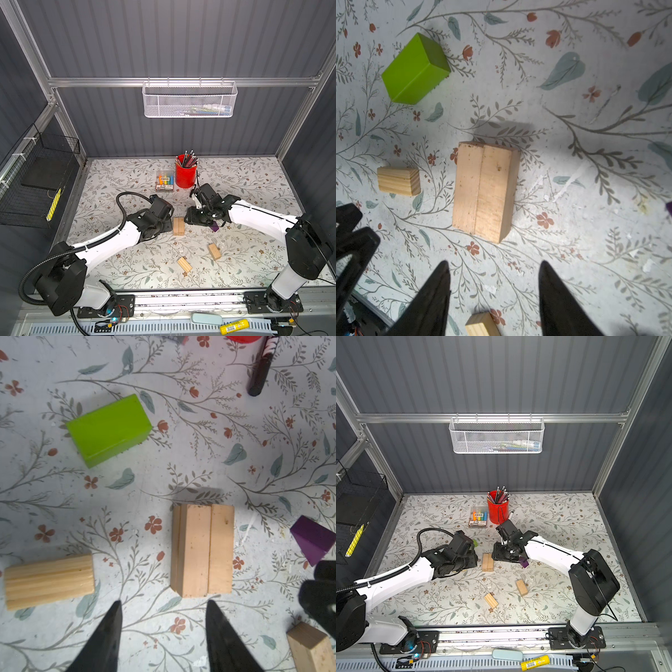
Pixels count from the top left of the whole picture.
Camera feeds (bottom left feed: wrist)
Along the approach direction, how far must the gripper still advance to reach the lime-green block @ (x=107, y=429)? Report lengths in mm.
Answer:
Estimated 97 mm.
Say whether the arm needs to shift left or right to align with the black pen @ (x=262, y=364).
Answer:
right
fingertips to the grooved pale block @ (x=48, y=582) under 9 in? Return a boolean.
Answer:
true
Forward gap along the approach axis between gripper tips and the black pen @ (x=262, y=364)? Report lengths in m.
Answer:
Approx. 0.200 m.
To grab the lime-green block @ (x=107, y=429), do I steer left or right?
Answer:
Left, as far as I can tell.
